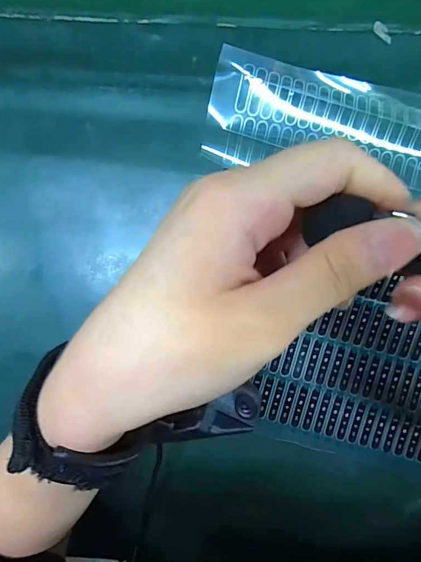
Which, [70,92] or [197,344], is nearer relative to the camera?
[197,344]

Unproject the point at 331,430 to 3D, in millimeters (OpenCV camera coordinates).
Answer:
(92, 114, 287)

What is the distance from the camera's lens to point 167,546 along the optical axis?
0.30 metres

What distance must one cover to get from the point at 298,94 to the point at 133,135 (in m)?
0.12

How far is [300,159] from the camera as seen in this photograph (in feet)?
0.34

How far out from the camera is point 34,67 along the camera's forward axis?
0.28m

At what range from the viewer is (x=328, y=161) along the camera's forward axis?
0.11m

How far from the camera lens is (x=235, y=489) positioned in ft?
1.04

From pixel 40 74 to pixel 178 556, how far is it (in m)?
0.38

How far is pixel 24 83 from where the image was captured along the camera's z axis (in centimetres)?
28.4

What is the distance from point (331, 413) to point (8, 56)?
0.36 metres

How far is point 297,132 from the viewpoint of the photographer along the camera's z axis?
0.27 metres

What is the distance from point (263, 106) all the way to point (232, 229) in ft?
0.66

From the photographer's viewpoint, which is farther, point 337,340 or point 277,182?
point 337,340

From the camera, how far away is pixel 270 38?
276 mm

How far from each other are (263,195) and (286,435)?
0.783 feet

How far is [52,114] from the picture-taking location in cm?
28.6

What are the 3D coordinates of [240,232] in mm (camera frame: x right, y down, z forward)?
(8, -12, 99)

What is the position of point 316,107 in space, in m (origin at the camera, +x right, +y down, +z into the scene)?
(0.073, -0.118, 0.264)

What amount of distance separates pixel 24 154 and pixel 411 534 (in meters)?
0.41
